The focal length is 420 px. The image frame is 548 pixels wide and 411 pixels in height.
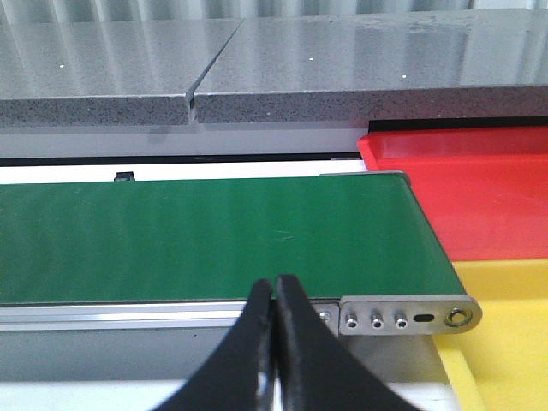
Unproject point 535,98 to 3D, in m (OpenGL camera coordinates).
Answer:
(0.308, 0.114, -0.495)

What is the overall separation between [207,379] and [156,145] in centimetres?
52.5

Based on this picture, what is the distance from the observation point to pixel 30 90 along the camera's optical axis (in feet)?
1.80

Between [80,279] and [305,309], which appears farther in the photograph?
[80,279]

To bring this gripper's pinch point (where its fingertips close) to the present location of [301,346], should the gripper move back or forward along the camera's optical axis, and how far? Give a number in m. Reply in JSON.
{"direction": "back", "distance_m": 0.038}

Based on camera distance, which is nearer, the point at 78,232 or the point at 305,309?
the point at 305,309

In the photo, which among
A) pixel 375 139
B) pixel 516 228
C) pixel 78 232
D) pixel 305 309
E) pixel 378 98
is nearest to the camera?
pixel 305 309

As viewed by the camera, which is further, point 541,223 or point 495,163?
point 495,163

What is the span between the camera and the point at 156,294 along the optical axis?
256mm

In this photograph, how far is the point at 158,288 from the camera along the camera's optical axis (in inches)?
10.28

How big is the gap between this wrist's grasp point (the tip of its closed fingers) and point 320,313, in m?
0.14

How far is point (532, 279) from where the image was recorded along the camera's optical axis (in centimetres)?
32.6

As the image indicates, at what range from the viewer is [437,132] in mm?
539

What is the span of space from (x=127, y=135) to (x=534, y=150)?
1.718ft

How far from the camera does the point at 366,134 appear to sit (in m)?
0.55

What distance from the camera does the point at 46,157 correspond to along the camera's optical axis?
23.00 inches

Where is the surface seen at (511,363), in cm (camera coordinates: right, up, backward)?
(16.1, -11.2, -28.4)

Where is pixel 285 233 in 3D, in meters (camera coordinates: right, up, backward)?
(0.010, -0.027, -0.305)

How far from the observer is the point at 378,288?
0.25 metres

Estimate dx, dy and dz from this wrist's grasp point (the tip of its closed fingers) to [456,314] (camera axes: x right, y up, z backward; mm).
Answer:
(104, -36, -128)

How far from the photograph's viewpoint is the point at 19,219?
33.4 centimetres

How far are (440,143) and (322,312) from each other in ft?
1.22

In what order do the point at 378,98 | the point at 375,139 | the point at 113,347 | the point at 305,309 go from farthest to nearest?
the point at 375,139 → the point at 378,98 → the point at 113,347 → the point at 305,309

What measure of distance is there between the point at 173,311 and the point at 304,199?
5.51 inches

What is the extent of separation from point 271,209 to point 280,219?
1.7 centimetres

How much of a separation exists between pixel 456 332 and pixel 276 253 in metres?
0.12

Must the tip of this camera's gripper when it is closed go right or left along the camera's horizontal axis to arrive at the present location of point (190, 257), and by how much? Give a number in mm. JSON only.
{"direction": "left", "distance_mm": 58}
